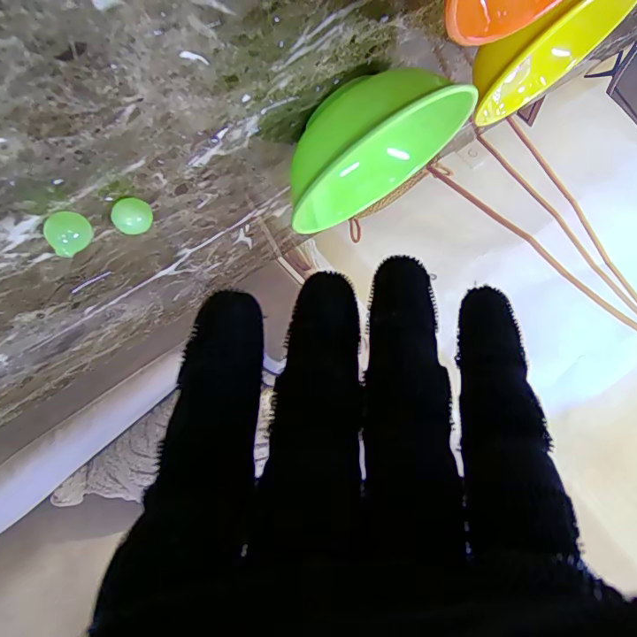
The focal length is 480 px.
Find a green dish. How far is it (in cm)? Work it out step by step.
Position in the image: (385, 122)
Edge pixels: (292, 195), (446, 78)
Apparent span = √((446 - 292)² + (195 - 78)²) = 193 px
Actual span ≈ 11.2 cm
Depth = focal length × actual span / apparent span = 480 × 11.2 / 193 = 27.9 cm
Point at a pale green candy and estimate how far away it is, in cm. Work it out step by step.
Position in the image: (66, 231)
Edge pixels: (50, 243), (86, 219)
Apparent span = √((86 - 50)² + (243 - 219)²) = 43 px
Actual span ≈ 1.9 cm
Depth = focal length × actual span / apparent span = 480 × 1.9 / 43 = 21.2 cm
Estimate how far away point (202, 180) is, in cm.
29.4
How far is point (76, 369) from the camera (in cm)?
48.5
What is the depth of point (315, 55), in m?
0.248
